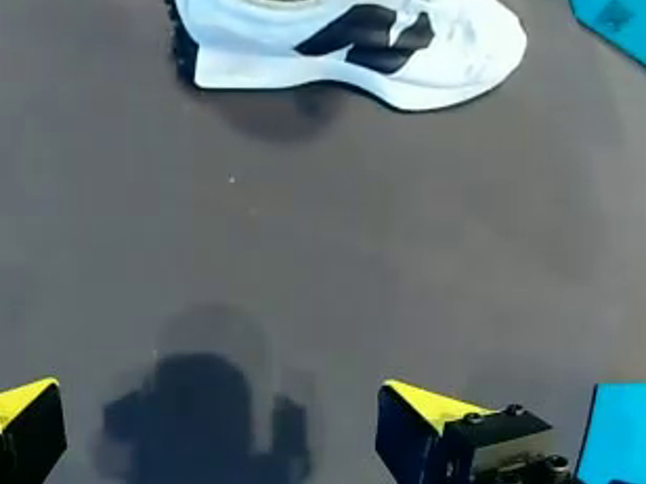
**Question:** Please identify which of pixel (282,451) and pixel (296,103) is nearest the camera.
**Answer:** pixel (282,451)

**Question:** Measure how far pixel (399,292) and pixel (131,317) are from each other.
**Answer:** 18.0 cm

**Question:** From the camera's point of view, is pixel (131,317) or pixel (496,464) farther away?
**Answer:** pixel (131,317)

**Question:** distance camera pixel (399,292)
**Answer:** 30.2 cm

